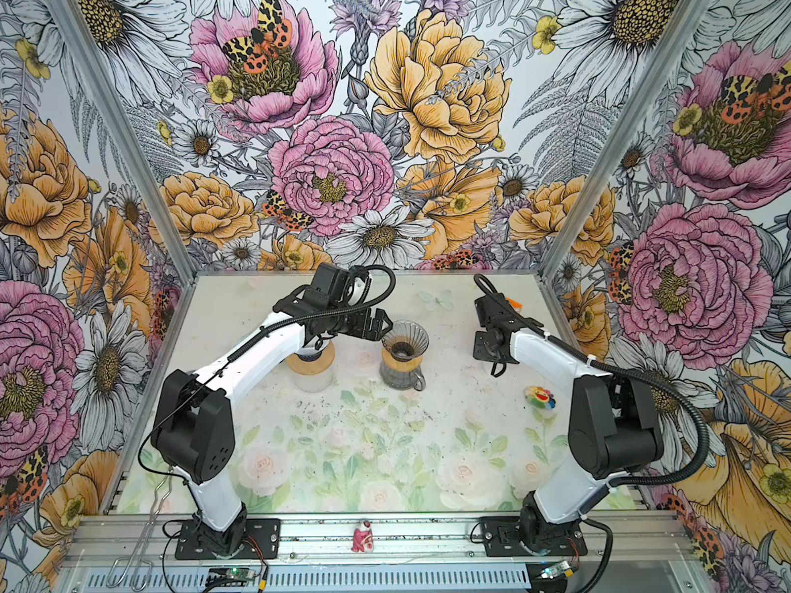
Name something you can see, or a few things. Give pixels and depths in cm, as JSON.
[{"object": "pink small figurine", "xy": [363, 537], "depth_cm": 71.8}]
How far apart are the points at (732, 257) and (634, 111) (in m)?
0.410
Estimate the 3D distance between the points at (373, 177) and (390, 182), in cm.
5.1
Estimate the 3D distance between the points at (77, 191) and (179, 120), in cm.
28.7
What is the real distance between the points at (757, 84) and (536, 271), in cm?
69.4
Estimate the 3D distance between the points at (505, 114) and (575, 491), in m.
0.811
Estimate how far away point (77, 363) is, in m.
0.768
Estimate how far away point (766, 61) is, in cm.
61.2
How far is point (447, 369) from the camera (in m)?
1.018
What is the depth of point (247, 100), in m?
0.872
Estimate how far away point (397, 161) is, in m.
0.987
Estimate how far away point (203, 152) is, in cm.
96.3
